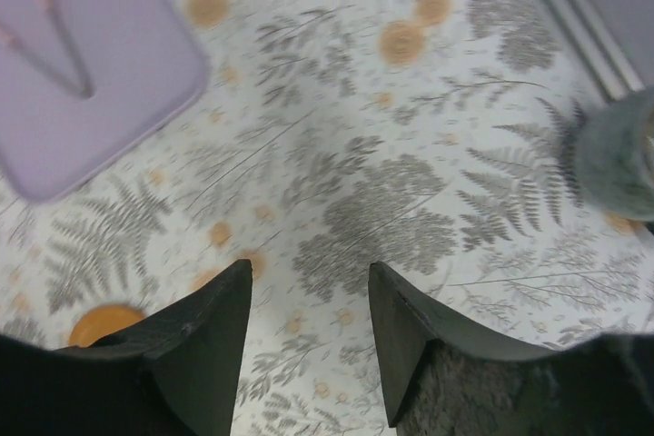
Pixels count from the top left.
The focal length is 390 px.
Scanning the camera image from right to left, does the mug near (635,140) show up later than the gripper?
No
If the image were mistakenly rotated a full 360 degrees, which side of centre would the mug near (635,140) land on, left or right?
Right
